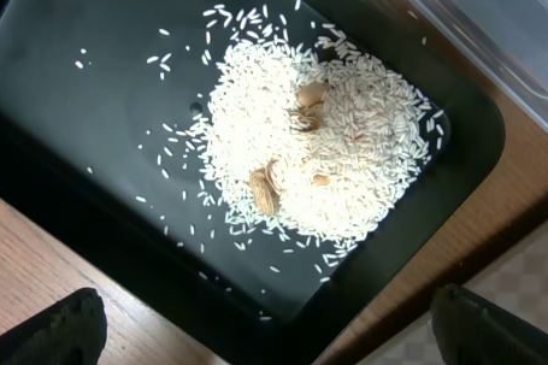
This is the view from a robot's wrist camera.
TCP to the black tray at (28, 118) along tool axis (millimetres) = 157
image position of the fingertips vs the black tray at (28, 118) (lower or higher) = lower
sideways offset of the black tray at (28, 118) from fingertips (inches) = 5.7 to the left
